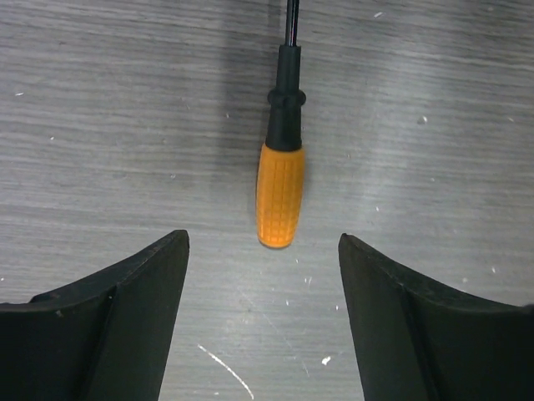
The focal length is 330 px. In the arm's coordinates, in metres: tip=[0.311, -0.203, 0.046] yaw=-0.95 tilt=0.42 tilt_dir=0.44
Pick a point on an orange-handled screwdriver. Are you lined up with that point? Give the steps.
Orange-handled screwdriver: at (280, 173)
Where the gripper would land: (260, 222)
Error right in the picture ≈ 0.008 m
Error up in the picture ≈ 0.027 m
Picture right, in the arm's axes = (cos(yaw), sin(yaw)) = (cos(-0.95), sin(-0.95)) = (0.582, -0.813)
Picture up, in the arm's axes = (-sin(yaw), cos(yaw)) = (0.813, 0.582)
Move = error right * picture right + error up * picture up = 0.008 * (0.582, -0.813) + 0.027 * (0.813, 0.582) = (0.027, 0.009) m
Target = tip + move = (0.311, -0.203) + (0.027, 0.009) = (0.338, -0.194) m
Length of the move = sqrt(0.027^2 + 0.009^2) = 0.028 m
Lined up (within 0.02 m)? 0.028 >= 0.02, so no
